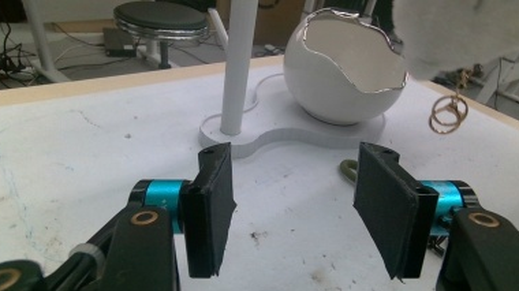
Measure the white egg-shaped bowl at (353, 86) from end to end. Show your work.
Physical span: about 12.5 cm
Edge pixels: (289, 39), (394, 101)
Apparent span = sqrt((394 - 289)^2 + (101 - 39)^2) = 122 px
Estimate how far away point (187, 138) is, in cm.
28.9
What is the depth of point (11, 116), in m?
0.266
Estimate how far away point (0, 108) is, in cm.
27.3
